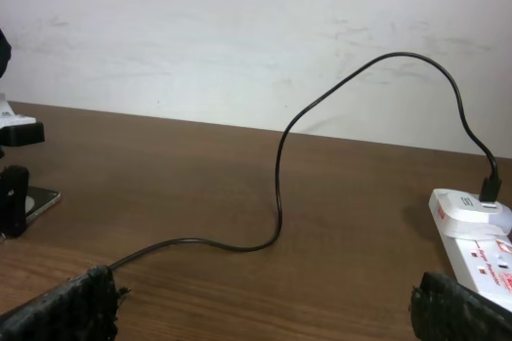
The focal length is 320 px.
Does the white adapter @ (x=474, y=223) lie on the left-hand or right-hand side of the gripper?
Right
How much more must the gripper move forward for its fingers to be level with the white adapter @ (x=474, y=223)? [cm]
20.0 cm
